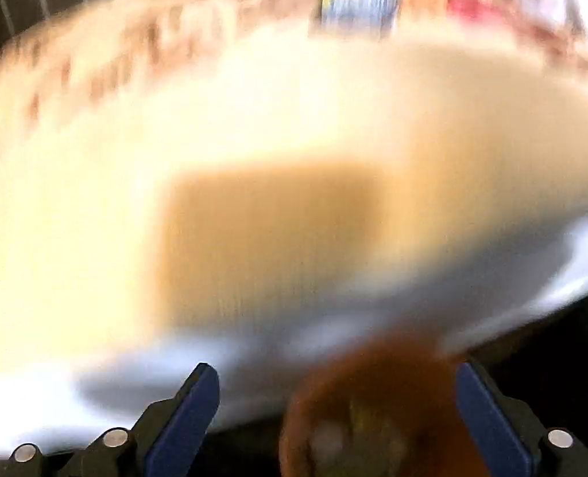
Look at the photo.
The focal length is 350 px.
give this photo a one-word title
blurry
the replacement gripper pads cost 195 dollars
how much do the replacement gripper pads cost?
they cost 195 dollars.
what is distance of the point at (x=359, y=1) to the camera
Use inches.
11.0 inches
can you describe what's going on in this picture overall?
it's a very blurry close-up with a big cream or tan surface filling most of the view and a pale, whitish band under it. below that there's a rounded reddish-brown shape against a dark background. two dark gripper fingers with small round metallic spots poke in from the bottom corners.
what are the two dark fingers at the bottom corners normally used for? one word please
gripping
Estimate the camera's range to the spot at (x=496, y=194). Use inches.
6.0 inches
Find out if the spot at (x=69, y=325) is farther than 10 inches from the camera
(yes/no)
no
